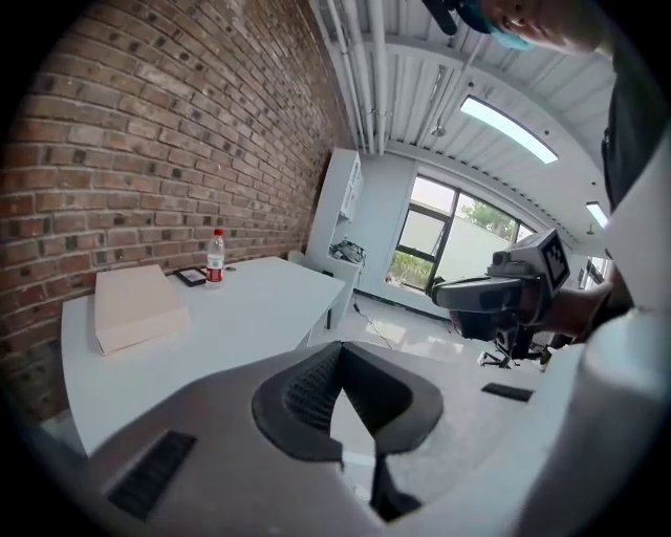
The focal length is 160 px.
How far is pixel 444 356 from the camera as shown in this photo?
5.607ft

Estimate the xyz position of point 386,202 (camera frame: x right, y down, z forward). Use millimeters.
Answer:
(895, -1201, 2574)

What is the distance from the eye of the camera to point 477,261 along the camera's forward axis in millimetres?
2731

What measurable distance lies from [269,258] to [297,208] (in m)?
0.547

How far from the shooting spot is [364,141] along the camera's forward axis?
81.73 inches

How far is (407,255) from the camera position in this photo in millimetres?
3035

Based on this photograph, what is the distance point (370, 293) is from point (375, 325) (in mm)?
941

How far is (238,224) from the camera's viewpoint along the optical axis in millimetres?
803

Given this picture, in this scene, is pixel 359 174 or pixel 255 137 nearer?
pixel 255 137

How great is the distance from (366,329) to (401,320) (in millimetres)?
855

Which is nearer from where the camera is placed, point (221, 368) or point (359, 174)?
point (221, 368)

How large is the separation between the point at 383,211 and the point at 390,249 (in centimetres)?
68.4

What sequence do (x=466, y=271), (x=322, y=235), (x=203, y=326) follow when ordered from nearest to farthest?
(x=203, y=326) → (x=322, y=235) → (x=466, y=271)

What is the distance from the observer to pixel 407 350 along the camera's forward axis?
5.562ft

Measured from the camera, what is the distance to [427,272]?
302.3cm

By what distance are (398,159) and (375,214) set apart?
3.650ft

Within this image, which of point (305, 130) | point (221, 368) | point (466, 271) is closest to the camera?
point (221, 368)

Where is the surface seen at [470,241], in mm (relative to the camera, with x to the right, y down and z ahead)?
(2842, -622, 2707)

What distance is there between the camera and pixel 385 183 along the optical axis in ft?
8.194

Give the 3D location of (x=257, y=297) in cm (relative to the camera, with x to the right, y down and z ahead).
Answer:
(-32.1, 10.8, 60.8)

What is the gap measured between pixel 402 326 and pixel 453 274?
179.3 centimetres

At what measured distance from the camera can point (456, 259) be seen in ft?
9.281

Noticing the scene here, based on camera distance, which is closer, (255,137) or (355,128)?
(255,137)
